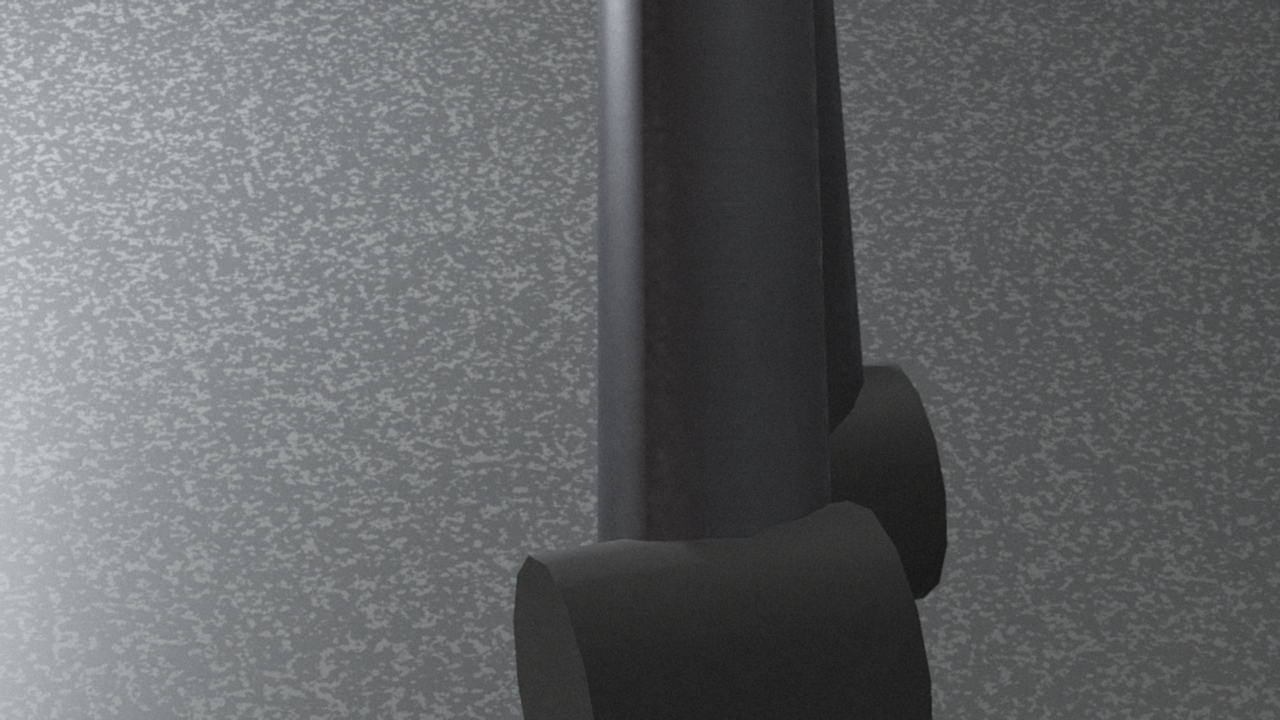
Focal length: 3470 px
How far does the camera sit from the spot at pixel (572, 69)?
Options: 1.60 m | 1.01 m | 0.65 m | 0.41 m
1.60 m
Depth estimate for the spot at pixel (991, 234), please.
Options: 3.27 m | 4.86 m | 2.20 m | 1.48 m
1.48 m
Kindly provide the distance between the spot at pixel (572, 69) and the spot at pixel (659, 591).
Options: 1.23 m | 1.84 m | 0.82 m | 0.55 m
0.82 m
